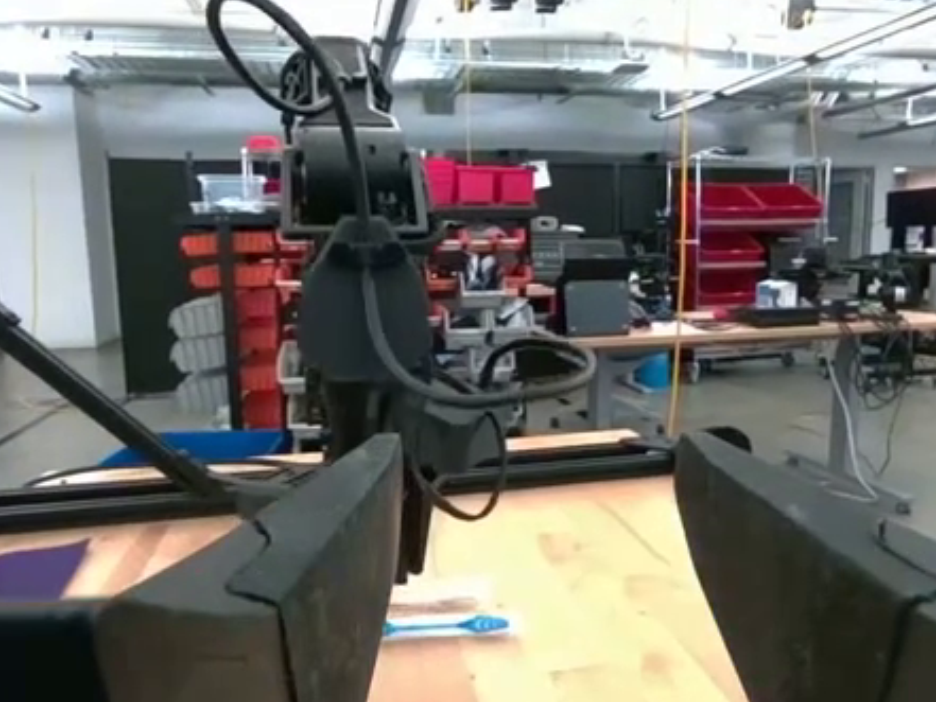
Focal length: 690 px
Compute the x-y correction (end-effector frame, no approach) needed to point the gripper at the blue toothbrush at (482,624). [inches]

0.1 inches left, then 11.5 inches down.

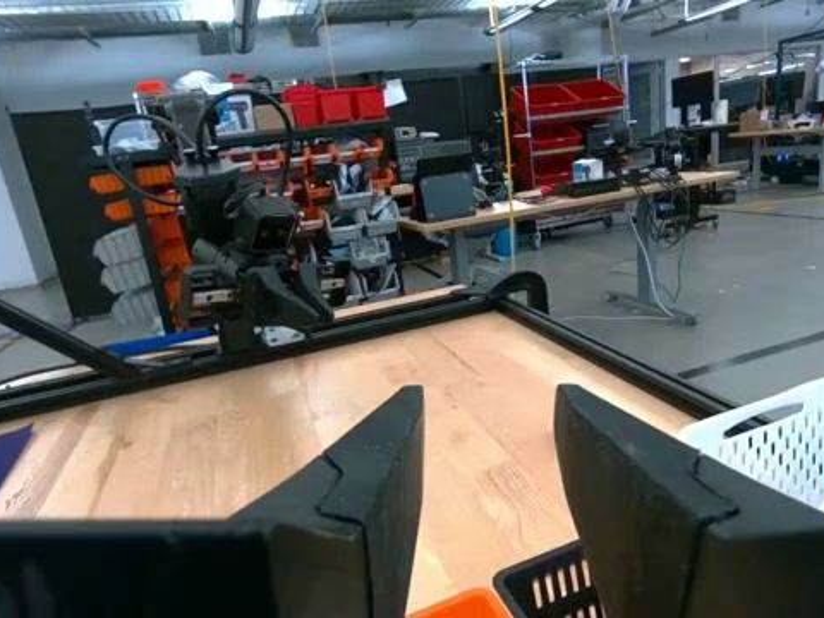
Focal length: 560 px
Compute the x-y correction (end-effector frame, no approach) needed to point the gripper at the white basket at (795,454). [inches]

8.0 inches right, then 5.4 inches down.

